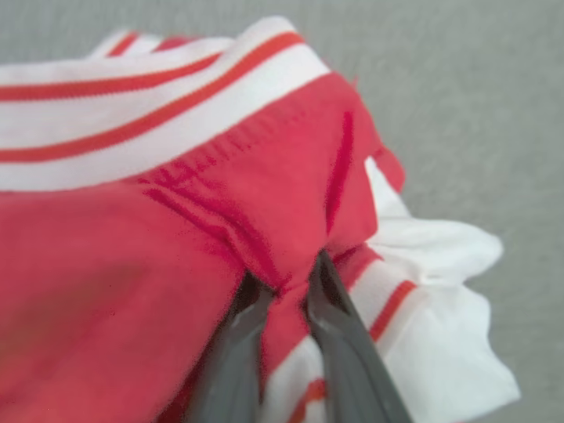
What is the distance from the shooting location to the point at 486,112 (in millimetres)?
191

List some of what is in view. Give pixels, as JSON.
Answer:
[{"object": "crumpled red jersey garment", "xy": [26, 280]}]

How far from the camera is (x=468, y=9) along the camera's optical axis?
0.224 meters

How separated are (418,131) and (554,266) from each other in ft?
0.274

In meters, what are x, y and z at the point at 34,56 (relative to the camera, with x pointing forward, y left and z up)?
(0.225, 0.148, 0.093)

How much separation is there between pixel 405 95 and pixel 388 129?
0.025 metres

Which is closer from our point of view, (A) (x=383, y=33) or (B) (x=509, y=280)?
(B) (x=509, y=280)

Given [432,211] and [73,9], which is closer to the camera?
[432,211]

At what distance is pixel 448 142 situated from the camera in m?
0.185

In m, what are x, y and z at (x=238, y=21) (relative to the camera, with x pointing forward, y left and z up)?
(0.227, 0.026, 0.114)

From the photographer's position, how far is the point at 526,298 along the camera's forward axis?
0.502 ft

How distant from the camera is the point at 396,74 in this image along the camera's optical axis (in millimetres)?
203

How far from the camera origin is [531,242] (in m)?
0.162

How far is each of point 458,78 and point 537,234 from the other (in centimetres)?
9.1

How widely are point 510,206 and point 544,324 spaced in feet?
0.168

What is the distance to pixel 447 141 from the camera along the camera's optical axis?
0.605ft

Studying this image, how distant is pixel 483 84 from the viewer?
7.83 inches
